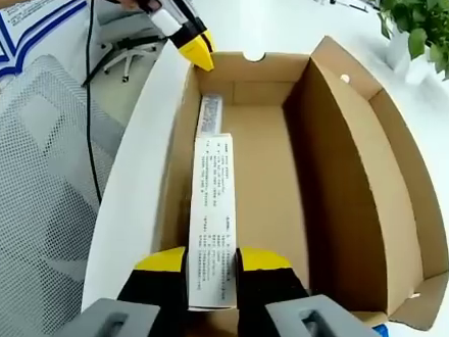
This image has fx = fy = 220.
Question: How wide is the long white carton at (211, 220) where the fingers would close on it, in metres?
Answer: About 0.026 m, judging by the image.

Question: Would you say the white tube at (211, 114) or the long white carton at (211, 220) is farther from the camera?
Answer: The white tube.

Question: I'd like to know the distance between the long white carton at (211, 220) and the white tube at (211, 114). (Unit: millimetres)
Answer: That's roughly 166 mm.

